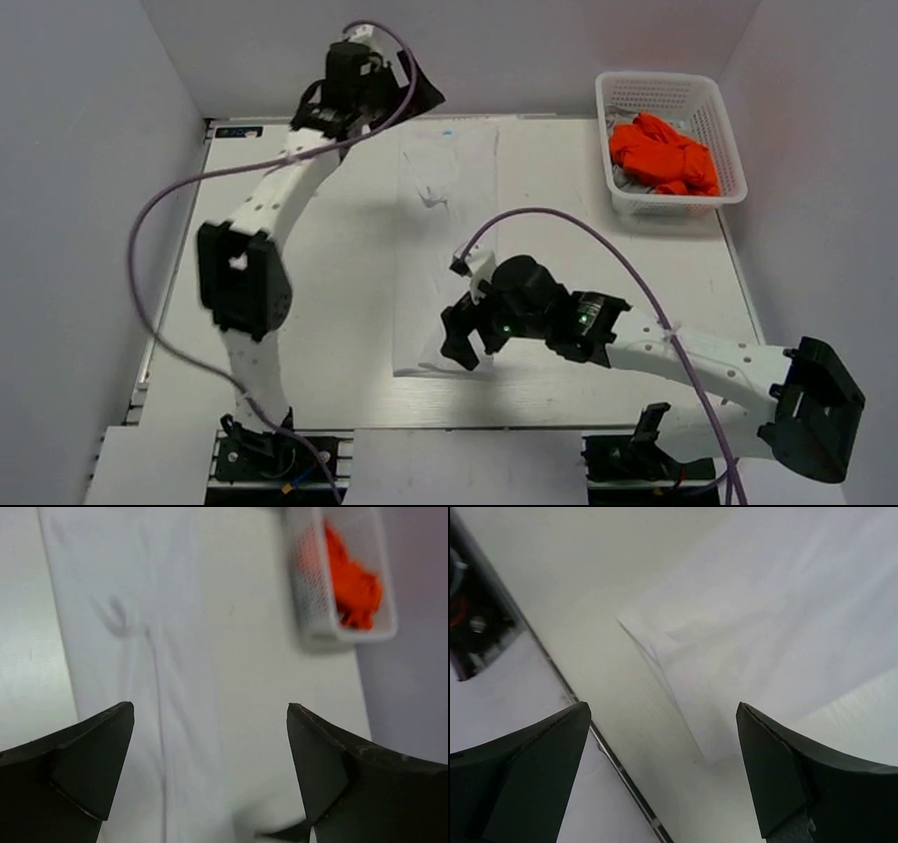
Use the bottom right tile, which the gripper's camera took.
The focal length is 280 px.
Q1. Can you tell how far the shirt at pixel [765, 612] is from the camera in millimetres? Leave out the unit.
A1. 246

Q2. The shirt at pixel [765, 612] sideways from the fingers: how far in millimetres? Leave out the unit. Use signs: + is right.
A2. +88

